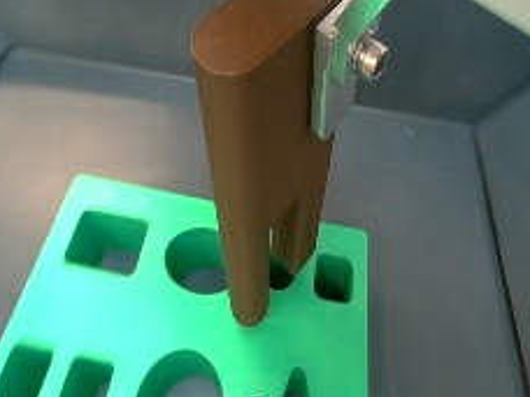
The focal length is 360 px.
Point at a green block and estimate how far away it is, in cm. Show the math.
Position in the image: (105, 309)
Opposite edges: (12, 318), (366, 318)
Span in pixels = 366 - 12 = 354 px
Real span ≈ 22.9 cm
Depth = focal length * real span / span in pixels = 360 * 22.9 / 354 = 23.3 cm
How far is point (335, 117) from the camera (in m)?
0.138
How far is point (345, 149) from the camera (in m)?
0.377
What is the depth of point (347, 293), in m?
0.270
